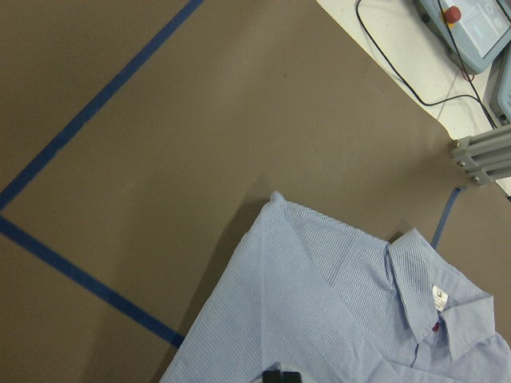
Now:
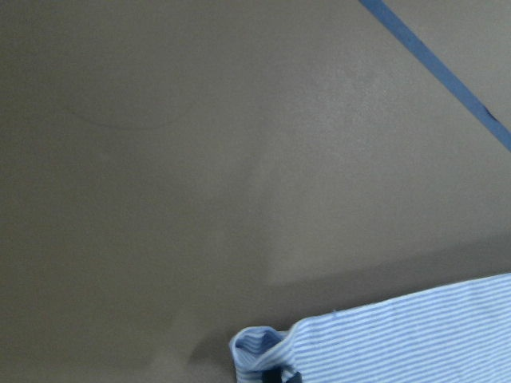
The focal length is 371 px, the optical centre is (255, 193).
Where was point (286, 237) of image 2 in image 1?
out of view
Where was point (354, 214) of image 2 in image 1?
out of view
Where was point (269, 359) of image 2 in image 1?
out of view
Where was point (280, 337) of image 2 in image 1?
out of view
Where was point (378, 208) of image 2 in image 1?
out of view
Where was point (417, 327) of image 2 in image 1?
out of view
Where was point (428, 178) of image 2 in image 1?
out of view
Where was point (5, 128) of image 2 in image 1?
out of view
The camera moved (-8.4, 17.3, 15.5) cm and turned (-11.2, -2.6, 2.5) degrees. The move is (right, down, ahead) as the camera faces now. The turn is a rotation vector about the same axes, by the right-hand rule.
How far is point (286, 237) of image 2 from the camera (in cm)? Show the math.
In image 1: out of view, so can't triangulate
Depth by eye ≈ 17.6 cm
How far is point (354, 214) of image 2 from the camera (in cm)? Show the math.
In image 1: out of view, so can't triangulate
Depth by eye ≈ 19.0 cm
